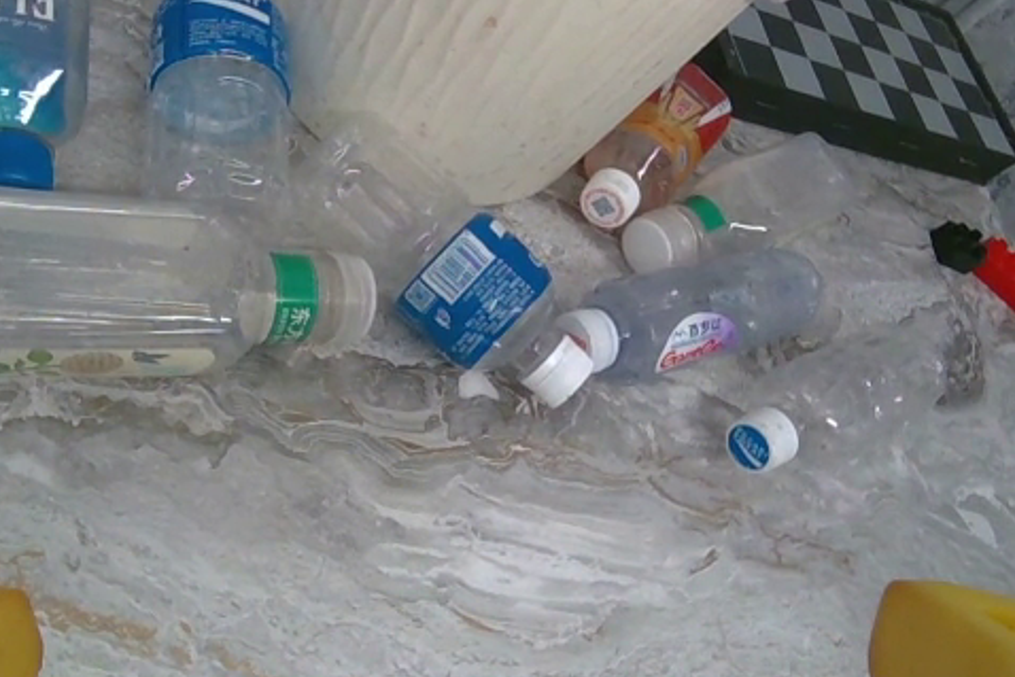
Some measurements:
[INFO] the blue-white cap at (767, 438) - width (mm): 35
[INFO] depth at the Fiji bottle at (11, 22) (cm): 32.5
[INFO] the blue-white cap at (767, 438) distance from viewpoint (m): 0.417
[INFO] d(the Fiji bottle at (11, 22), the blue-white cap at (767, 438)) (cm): 38.8
